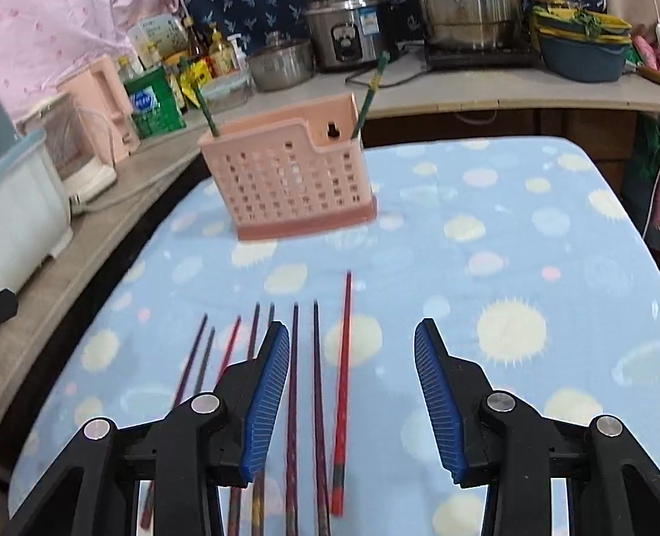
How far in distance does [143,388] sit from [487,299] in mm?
355

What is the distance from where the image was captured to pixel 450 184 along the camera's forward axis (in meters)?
0.474

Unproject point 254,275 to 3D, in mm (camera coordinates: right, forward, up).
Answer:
(-88, 437, -9)

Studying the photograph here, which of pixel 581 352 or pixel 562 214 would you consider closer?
pixel 581 352

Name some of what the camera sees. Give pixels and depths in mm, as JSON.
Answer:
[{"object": "pink holder", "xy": [289, 172], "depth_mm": 417}]

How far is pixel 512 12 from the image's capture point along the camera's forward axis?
64.8 centimetres

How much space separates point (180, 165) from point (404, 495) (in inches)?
23.48

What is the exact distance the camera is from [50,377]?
0.389m

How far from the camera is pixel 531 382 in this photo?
25.3 cm

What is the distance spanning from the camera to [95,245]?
1.560 feet

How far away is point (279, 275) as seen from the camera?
1.397 feet

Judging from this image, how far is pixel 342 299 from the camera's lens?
1.225ft

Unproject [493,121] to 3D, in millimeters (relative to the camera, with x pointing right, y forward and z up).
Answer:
(346, 700, 309)

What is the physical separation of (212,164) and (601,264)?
0.450 meters

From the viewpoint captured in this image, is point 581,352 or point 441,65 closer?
point 581,352

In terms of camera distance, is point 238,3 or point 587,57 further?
point 238,3

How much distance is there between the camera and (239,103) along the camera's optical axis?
90.2 cm

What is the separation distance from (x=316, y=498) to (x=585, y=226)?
382 mm
